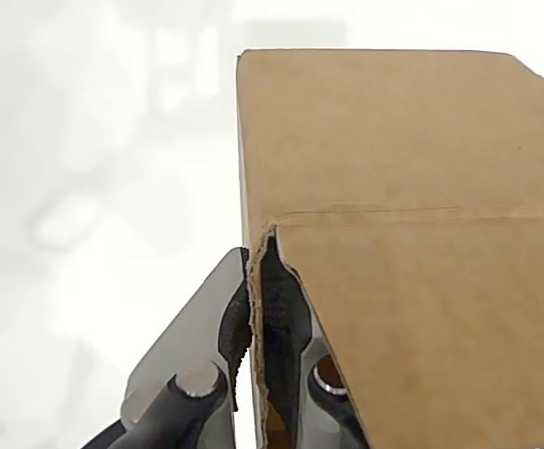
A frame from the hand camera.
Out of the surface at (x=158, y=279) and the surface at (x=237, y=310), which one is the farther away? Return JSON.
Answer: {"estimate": "surface at (x=158, y=279)"}
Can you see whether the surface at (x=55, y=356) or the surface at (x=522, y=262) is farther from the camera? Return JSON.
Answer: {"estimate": "surface at (x=55, y=356)"}
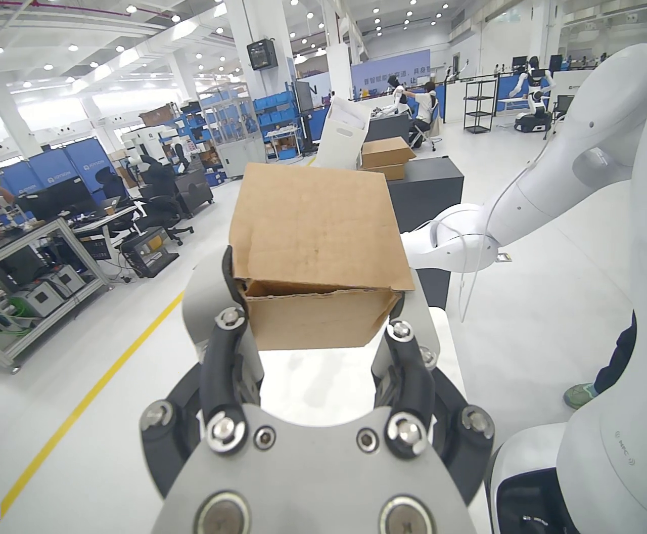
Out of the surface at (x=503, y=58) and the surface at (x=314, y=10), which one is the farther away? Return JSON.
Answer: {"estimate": "surface at (x=314, y=10)"}
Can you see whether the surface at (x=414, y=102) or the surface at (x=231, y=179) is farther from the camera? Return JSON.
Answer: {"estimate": "surface at (x=231, y=179)"}
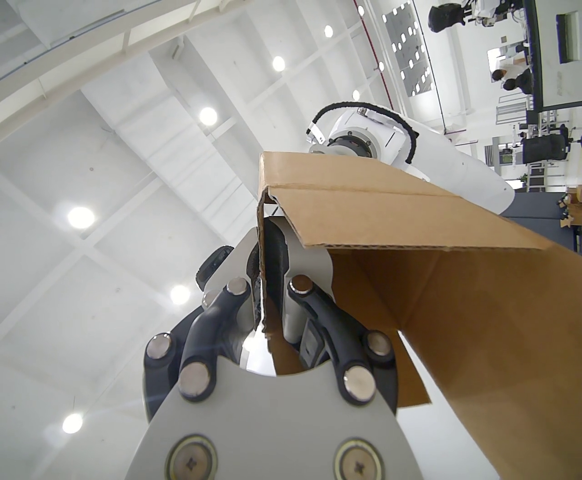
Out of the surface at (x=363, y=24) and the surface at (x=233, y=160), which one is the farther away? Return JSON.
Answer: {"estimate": "surface at (x=363, y=24)"}
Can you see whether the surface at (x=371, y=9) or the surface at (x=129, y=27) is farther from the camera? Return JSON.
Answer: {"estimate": "surface at (x=371, y=9)"}
